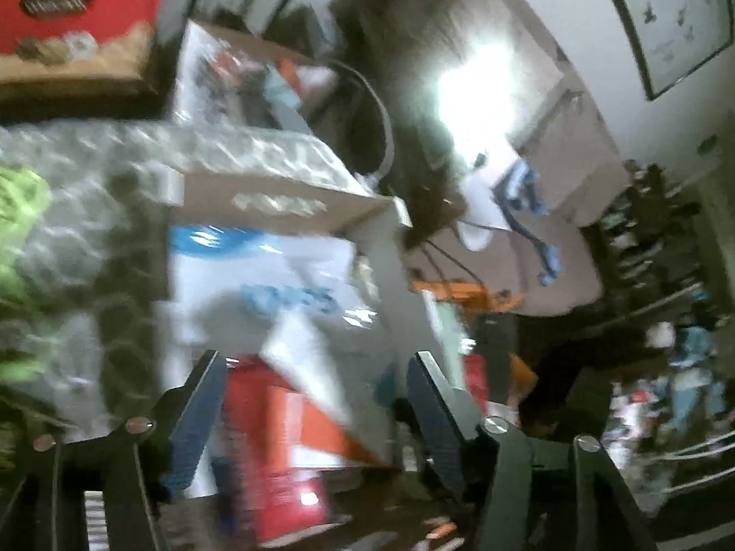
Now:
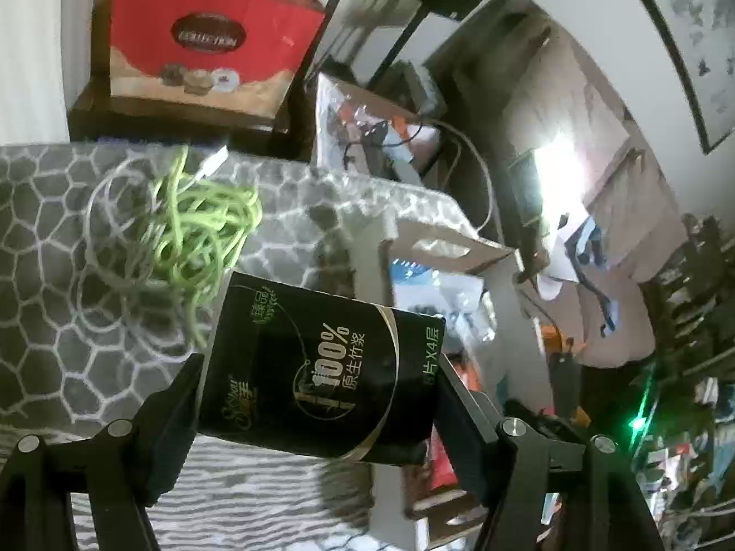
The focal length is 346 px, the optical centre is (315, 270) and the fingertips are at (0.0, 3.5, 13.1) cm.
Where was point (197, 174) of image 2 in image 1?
out of view
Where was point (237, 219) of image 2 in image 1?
[4, 208]
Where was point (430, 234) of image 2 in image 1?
[252, 188]
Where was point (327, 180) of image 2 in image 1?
[136, 137]
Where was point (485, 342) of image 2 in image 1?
[357, 325]
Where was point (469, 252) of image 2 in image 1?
[326, 206]
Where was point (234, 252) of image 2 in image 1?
[6, 250]
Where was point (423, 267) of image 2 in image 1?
[252, 232]
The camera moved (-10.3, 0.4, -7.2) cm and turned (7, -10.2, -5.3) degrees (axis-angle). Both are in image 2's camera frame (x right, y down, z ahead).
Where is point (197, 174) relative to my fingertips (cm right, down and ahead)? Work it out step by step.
Match in image 1: out of view, so can't triangulate
Depth ~ 25.3 cm
Right of the camera ~ -9.2 cm
Down from the camera ~ -7.6 cm
Offset = (right, down, depth) - fingertips = (-9.2, -7.6, 25.3) - (0.0, 3.5, 13.1) = (-9.2, -11.1, 12.2) cm
Between the fingers? no
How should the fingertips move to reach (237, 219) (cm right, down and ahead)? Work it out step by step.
Match in image 1: (4, 208)
Lens distortion: too large to triangulate
Depth ~ 25.1 cm
Right of the camera ~ -5.8 cm
Down from the camera ~ -3.8 cm
Offset = (right, down, depth) - fingertips = (-5.8, -3.8, 25.1) - (0.0, 3.5, 13.1) = (-5.8, -7.3, 12.0) cm
Between the fingers? no
